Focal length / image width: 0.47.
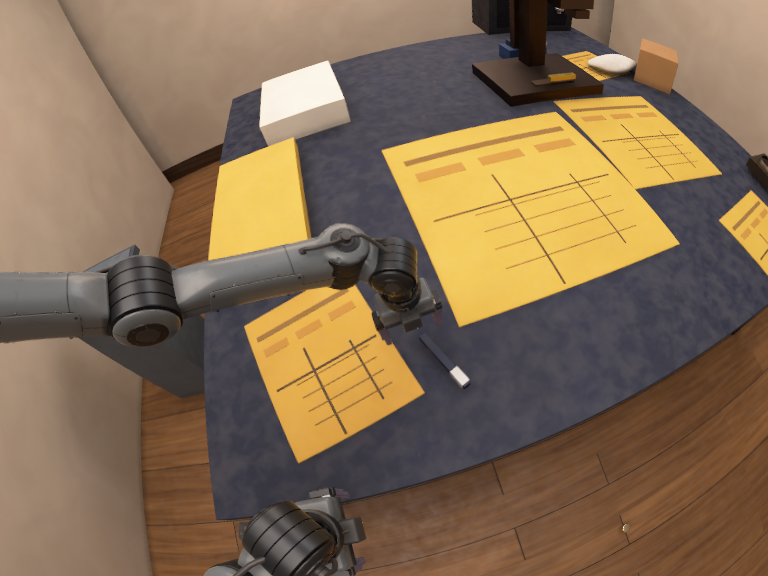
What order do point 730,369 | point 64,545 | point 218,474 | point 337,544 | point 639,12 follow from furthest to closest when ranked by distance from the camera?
1. point 639,12
2. point 730,369
3. point 64,545
4. point 218,474
5. point 337,544

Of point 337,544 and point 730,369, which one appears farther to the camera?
point 730,369

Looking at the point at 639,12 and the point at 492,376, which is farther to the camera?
the point at 639,12

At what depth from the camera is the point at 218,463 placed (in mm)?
690

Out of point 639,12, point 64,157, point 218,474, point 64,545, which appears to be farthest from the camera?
point 639,12

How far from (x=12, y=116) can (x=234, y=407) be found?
5.935 feet

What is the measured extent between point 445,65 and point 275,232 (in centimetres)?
123.3

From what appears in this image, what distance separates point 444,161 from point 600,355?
2.408 ft

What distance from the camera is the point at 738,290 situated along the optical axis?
0.665 m

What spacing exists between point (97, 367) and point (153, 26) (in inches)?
86.88

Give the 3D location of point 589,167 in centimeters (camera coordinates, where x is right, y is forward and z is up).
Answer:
(65.2, 98.2, 38.2)

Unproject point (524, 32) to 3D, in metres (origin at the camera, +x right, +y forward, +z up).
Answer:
(0.602, 1.205, 1.094)

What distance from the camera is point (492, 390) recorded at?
69.1cm

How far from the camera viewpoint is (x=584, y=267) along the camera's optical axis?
798mm

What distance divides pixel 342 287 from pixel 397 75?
140.6 centimetres

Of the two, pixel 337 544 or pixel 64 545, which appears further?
pixel 64 545

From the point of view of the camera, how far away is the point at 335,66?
1707mm

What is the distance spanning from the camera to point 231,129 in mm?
1509

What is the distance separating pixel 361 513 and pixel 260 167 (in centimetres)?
131.4

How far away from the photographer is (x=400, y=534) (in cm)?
113.4

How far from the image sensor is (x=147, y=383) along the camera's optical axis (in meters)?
1.666

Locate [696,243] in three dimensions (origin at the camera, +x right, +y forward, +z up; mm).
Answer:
(903, 770, 129)

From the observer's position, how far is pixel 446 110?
1265 mm
